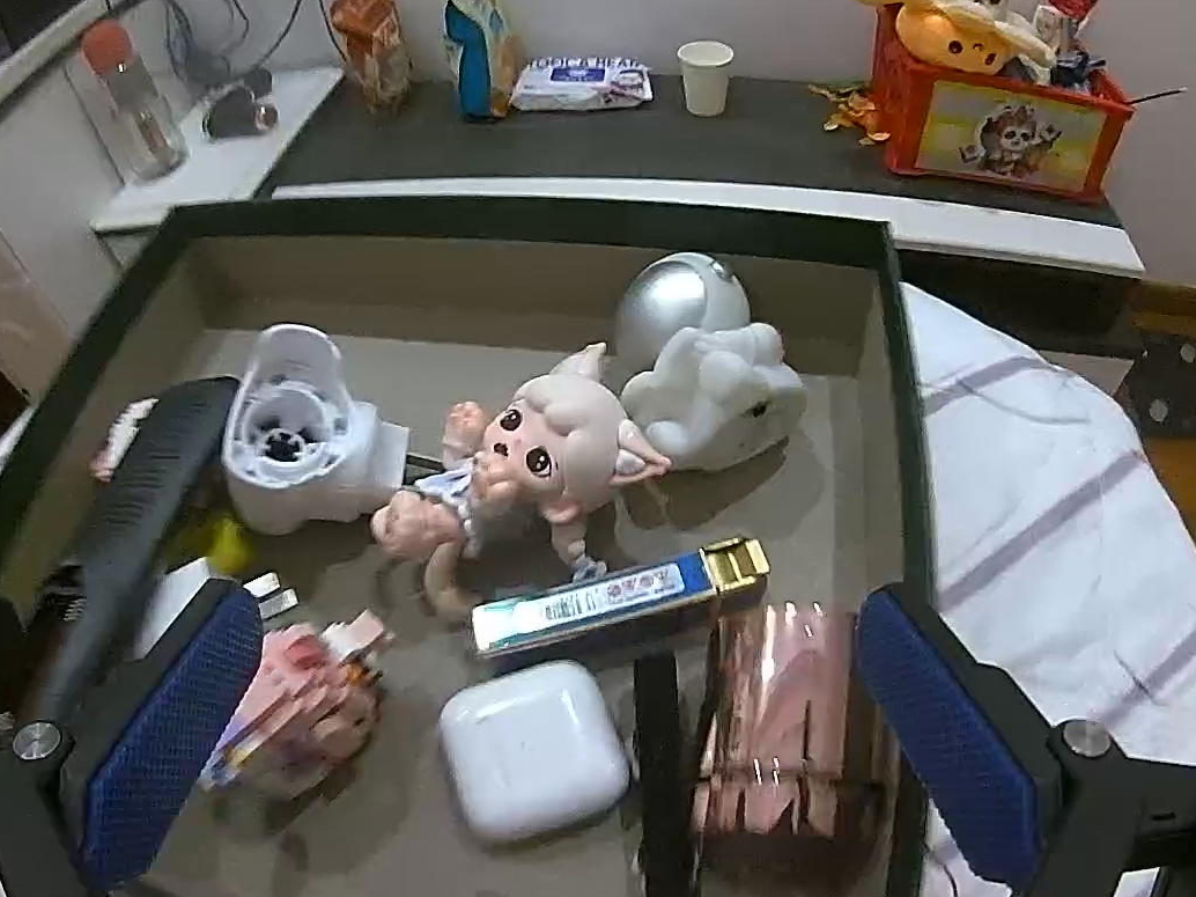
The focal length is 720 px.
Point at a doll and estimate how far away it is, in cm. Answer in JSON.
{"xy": [565, 448], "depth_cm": 18.6}
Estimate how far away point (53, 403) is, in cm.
21.3
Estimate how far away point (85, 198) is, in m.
0.889
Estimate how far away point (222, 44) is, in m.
1.046
